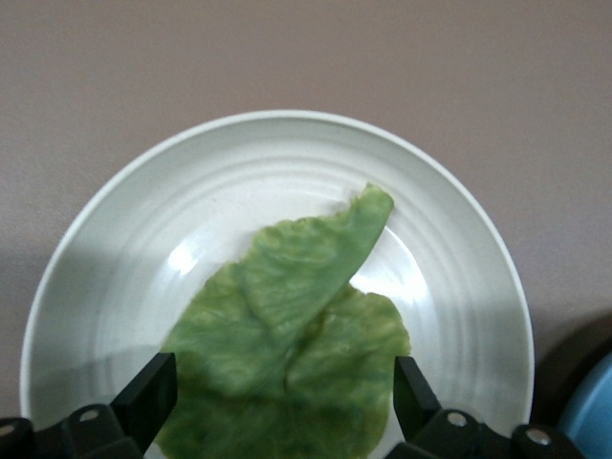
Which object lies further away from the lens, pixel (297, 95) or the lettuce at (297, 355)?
pixel (297, 95)
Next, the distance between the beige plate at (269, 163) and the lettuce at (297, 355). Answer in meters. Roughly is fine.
around 0.08 m
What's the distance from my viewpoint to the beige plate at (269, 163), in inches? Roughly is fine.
around 6 in
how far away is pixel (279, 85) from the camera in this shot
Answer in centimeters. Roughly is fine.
around 18 cm
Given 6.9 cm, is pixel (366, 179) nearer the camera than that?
no
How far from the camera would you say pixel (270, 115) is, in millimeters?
around 151 mm
